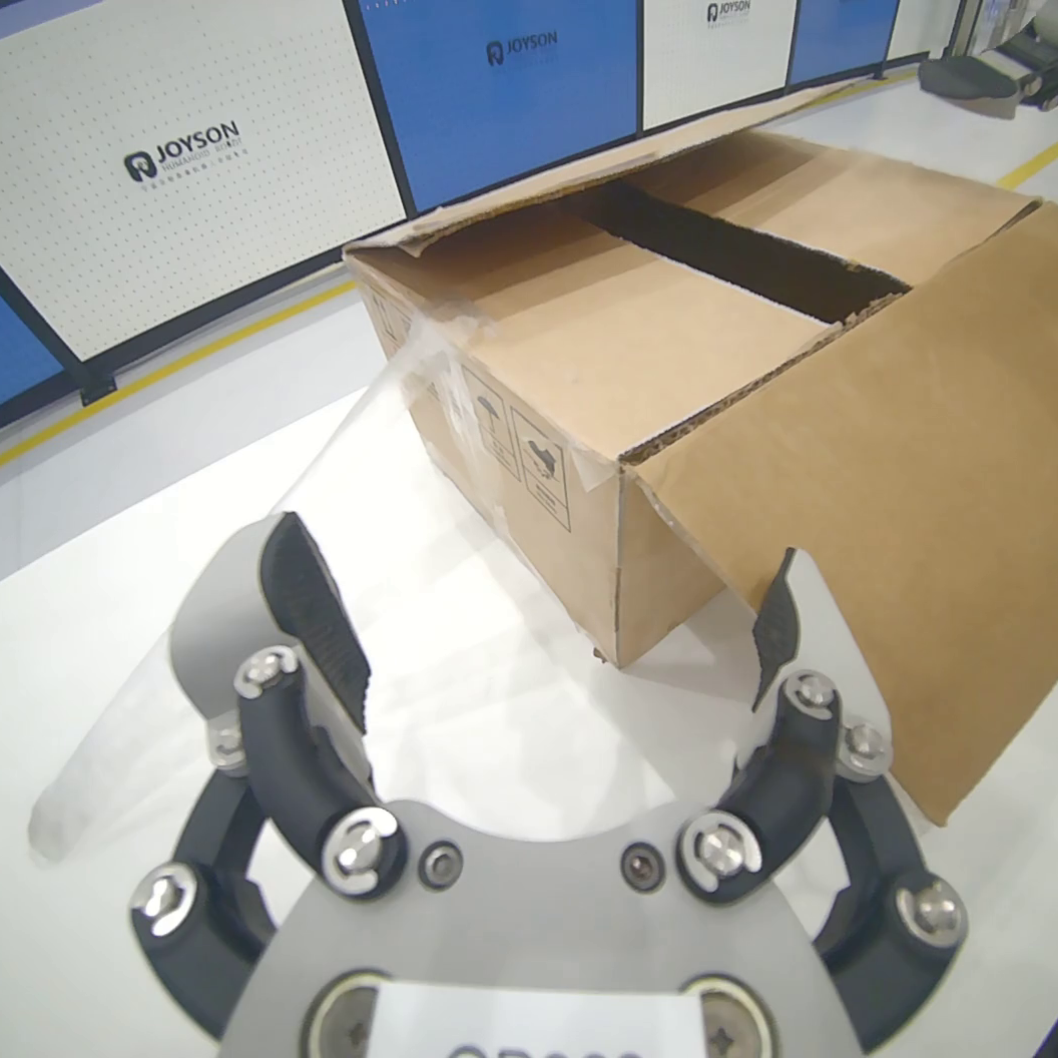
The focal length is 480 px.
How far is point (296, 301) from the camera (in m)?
2.079
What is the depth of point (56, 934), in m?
0.218
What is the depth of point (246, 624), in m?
0.081
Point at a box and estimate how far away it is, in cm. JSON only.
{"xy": [706, 362], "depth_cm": 16.1}
